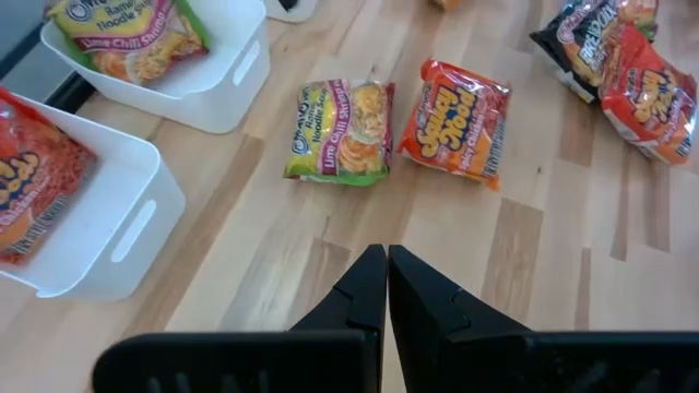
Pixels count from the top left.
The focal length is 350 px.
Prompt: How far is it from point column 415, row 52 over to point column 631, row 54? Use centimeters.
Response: 25.2 centimeters.

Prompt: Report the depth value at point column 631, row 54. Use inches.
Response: 16.2 inches.

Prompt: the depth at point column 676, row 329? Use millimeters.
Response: 346 millimeters.

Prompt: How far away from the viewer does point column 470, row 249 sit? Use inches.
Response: 14.1 inches.

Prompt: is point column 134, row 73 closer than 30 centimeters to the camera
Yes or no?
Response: No.

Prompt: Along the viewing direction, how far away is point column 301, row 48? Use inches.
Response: 18.2 inches.

